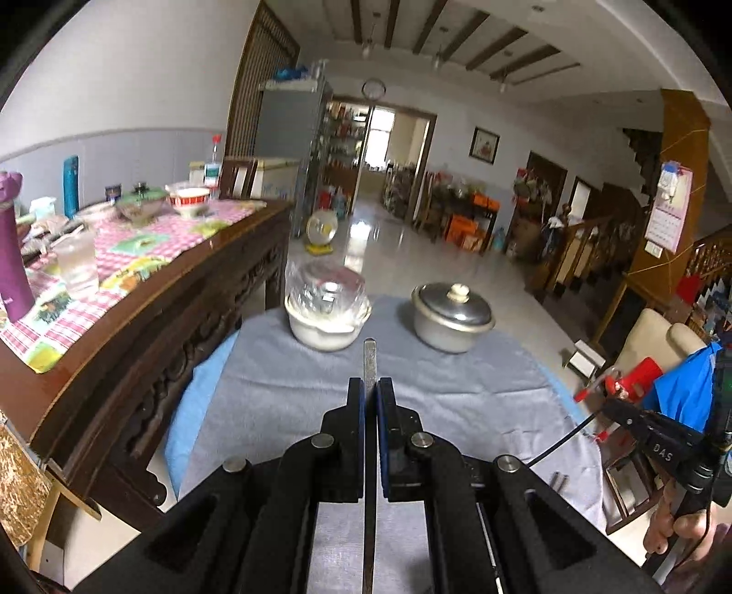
1. Need the farther of the dark carved wooden sideboard at (151, 320) and the thin metal utensil handle at (369, 361) from the camera.
the dark carved wooden sideboard
2. Does the lidded metal pot at (452, 318) stretch wider than 100 mm?
yes
3. Checking: how far is the lidded metal pot at (452, 318) from the dark carved wooden sideboard at (151, 320), in mm?
578 mm
4. Find the distance between the lidded metal pot at (452, 318) and the camera. [mm]
615 mm
